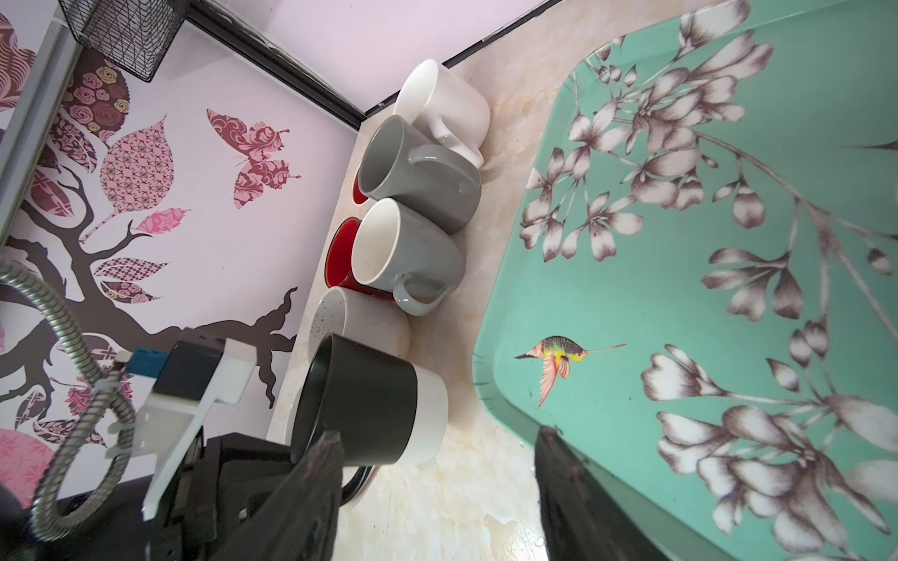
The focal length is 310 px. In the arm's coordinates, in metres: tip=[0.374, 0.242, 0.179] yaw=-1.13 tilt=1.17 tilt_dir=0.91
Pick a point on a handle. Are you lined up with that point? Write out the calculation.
Handle: pixel (444, 135)
Spot straight below the gripper: (630, 454)
Gap right in the picture ≈ -0.078 m
Gap up in the picture ≈ 0.262 m
Picture right, in the arm's axes = (cos(yaw), sin(yaw)) = (cos(-1.13), sin(-1.13)) = (0.427, -0.904)
Picture up, in the arm's axes = (-sin(yaw), cos(yaw)) = (0.904, 0.427)
Move = gap right · picture right + gap up · picture up = -0.078 · (0.427, -0.904) + 0.262 · (0.904, 0.427) = (0.204, 0.182) m
Goal = tip + move = (0.374, 0.242) + (0.204, 0.182) = (0.578, 0.424) m
Length of the move = √(0.204² + 0.182²) = 0.273 m
Lined up (within 0.02 m)? 0.273 ≥ 0.02, so no
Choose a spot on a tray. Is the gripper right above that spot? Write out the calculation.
Tray: pixel (703, 244)
Spot straight below the gripper: (630, 454)
Gap right in the picture ≈ 0.071 m
Gap up in the picture ≈ 0.107 m
Picture right, in the arm's axes = (cos(yaw), sin(yaw)) = (cos(-1.13), sin(-1.13)) = (0.427, -0.904)
Picture up, in the arm's axes = (-sin(yaw), cos(yaw)) = (0.904, 0.427)
Move = gap right · picture right + gap up · picture up = 0.071 · (0.427, -0.904) + 0.107 · (0.904, 0.427) = (0.127, -0.018) m
Goal = tip + move = (0.374, 0.242) + (0.127, -0.018) = (0.501, 0.224) m
Length of the move = √(0.127² + (-0.018)²) = 0.128 m
Lined up (within 0.02 m)? 0.128 ≥ 0.02, so no
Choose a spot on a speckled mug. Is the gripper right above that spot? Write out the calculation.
Speckled mug: pixel (369, 320)
Spot straight below the gripper: (630, 454)
Gap right in the picture ≈ -0.204 m
Gap up in the picture ≈ 0.115 m
Picture right, in the arm's axes = (cos(yaw), sin(yaw)) = (cos(-1.13), sin(-1.13)) = (0.427, -0.904)
Picture up, in the arm's axes = (-sin(yaw), cos(yaw)) = (0.904, 0.427)
Move = gap right · picture right + gap up · picture up = -0.204 · (0.427, -0.904) + 0.115 · (0.904, 0.427) = (0.017, 0.234) m
Goal = tip + move = (0.374, 0.242) + (0.017, 0.234) = (0.391, 0.476) m
Length of the move = √(0.017² + 0.234²) = 0.235 m
Lined up (within 0.02 m)? 0.235 ≥ 0.02, so no
